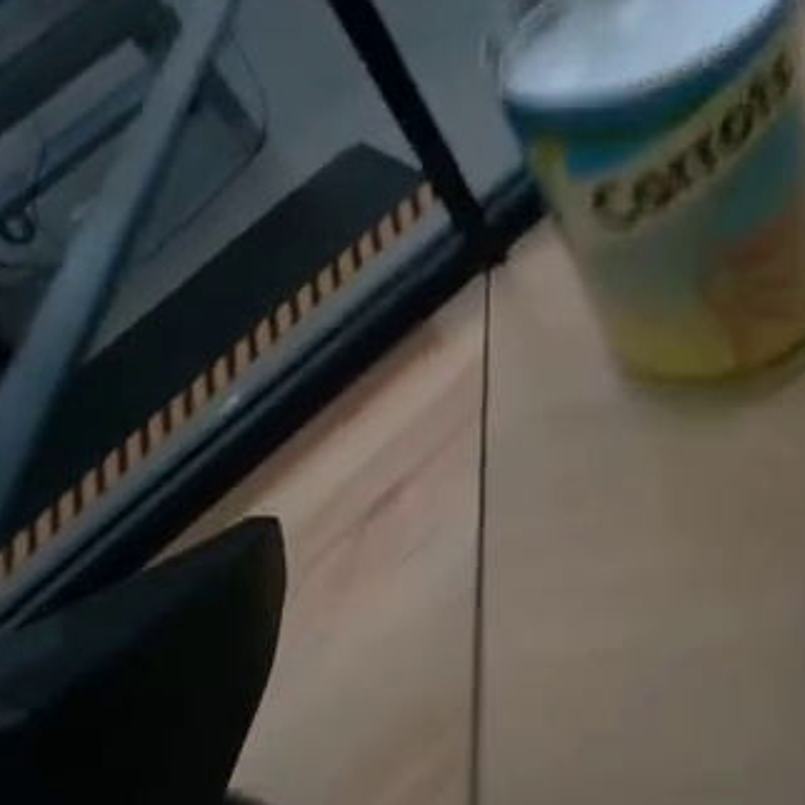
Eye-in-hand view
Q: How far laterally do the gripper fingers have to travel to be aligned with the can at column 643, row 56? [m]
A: right: 0.018 m
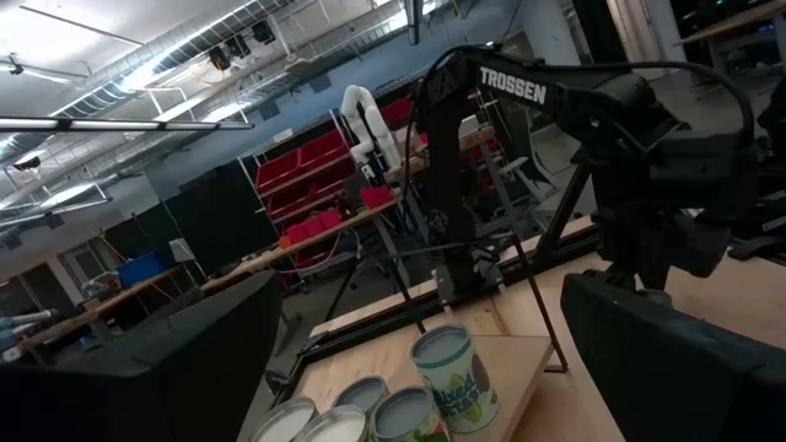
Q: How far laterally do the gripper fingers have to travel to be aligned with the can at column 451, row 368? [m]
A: right: 0.042 m
